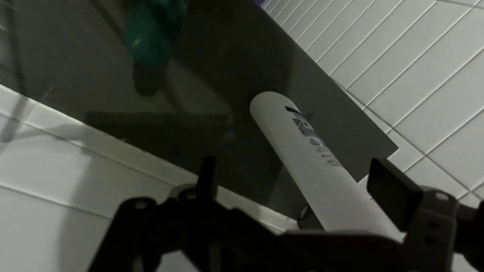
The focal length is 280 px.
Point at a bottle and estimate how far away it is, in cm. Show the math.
Location: (303, 151)
Opposite edges: (301, 191), (338, 160)
Size in pixels = sqrt((338 - 301)^2 + (191 - 160)^2) = 48 px
Physical size ≈ 4.4 cm
Depth = focal length * physical size / size in pixels = 280 * 4.4 / 48 = 25.7 cm
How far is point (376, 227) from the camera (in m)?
0.190
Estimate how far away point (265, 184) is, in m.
0.441
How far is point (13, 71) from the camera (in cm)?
26.3
